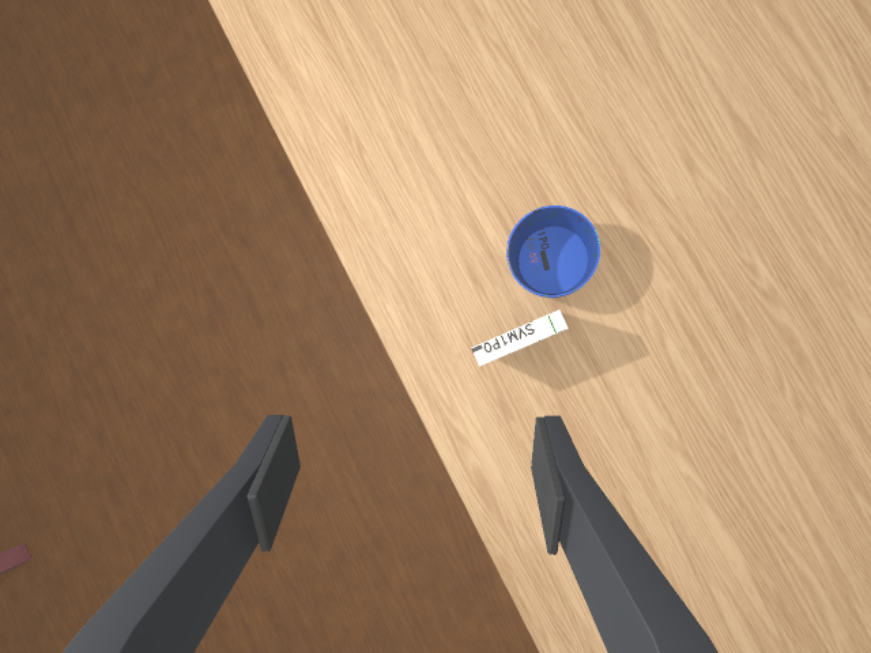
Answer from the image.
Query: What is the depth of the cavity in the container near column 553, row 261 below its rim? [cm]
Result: 7
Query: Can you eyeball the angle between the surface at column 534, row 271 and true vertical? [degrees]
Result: 90
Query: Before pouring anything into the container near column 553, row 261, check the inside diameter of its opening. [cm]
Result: 8
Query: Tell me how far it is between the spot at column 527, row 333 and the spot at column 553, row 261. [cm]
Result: 13
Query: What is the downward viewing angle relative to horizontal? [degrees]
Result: 77
